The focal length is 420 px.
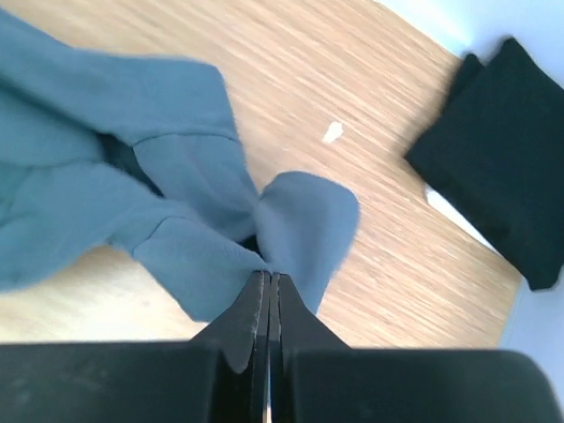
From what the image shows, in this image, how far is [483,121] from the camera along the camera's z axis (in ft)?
1.58

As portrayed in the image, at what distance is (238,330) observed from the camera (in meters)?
0.09

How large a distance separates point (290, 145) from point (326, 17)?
16.9 centimetres

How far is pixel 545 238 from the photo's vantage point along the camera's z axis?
466 millimetres

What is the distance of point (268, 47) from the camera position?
48.1 centimetres

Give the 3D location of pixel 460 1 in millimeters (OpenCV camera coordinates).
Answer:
(221, -260, 528)

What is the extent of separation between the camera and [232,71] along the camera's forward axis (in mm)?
464

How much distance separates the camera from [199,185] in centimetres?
34.4

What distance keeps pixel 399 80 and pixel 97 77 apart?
0.35m

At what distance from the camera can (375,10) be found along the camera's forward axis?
0.53 meters

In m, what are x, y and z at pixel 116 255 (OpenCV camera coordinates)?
(-0.160, 0.043, 0.402)

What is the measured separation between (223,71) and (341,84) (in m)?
0.14

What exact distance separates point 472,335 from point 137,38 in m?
0.50

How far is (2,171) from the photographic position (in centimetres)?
33.0

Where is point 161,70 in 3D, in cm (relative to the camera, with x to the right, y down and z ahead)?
(-10.9, -12.8, 38.2)

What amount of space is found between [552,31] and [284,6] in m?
0.32

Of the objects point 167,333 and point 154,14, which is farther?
point 154,14

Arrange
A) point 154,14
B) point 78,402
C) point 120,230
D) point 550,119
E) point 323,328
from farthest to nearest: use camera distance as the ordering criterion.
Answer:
point 550,119 → point 154,14 → point 120,230 → point 323,328 → point 78,402

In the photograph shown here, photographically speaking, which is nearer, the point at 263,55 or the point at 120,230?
the point at 120,230

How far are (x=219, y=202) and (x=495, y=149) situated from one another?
0.33m

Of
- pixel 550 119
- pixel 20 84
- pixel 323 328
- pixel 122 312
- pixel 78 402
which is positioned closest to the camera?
pixel 78 402

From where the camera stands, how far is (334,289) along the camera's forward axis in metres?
0.45

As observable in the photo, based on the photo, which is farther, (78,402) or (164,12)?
(164,12)
